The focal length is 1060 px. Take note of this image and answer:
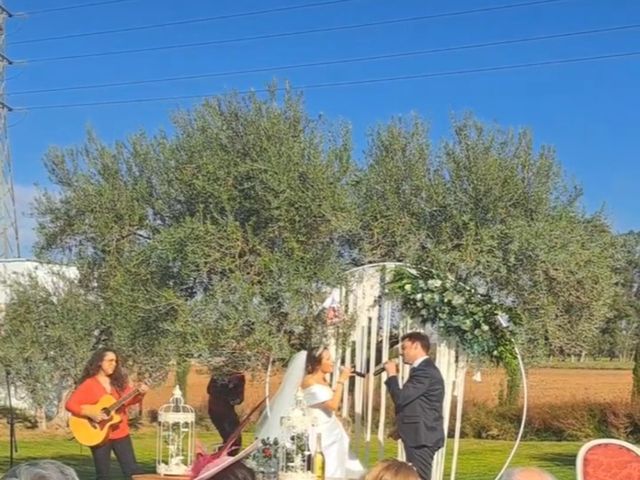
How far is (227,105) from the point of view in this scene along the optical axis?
955cm

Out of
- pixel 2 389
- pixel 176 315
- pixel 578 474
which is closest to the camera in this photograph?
pixel 578 474

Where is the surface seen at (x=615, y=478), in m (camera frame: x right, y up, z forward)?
(1.46, -1.18, 5.23)

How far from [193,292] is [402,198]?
2.00 meters

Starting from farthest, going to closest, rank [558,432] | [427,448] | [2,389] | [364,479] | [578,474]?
[558,432], [2,389], [427,448], [578,474], [364,479]

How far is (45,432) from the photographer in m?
18.1

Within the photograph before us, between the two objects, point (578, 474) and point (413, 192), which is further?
point (413, 192)

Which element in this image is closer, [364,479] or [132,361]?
[364,479]

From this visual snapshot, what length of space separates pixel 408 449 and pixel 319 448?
116cm

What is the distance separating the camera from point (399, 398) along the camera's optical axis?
708cm

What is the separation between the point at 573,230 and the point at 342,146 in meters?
2.16

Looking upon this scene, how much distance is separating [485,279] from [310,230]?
152cm

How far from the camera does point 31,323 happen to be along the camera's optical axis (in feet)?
37.2

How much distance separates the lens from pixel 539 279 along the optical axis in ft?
29.3

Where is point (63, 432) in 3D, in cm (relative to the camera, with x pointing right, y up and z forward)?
(-437, -328, 1808)

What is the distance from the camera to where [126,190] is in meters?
10.0

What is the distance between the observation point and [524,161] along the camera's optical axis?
9625mm

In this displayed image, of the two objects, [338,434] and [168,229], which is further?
[168,229]

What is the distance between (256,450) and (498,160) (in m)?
4.35

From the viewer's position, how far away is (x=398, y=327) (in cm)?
870

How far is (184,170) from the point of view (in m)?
9.41

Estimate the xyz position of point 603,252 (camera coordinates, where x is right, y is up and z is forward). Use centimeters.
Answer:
(251, -11, 938)

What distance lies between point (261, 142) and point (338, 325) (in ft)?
5.81
